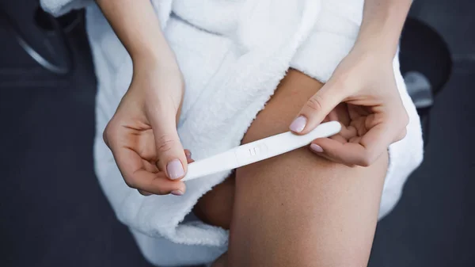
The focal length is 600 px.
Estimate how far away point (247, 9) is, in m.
0.515
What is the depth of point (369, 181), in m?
0.483
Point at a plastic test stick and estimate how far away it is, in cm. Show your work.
Position in the image: (257, 151)
Endpoints: (181, 180), (340, 126)
Apparent span = sqrt((340 - 181)**2 + (180 - 126)**2) = 168 px
Actual span ~ 12.8 cm
Depth = focal length * actual span / apparent span = 600 * 12.8 / 168 = 45.7 cm
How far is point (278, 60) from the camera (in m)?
0.494
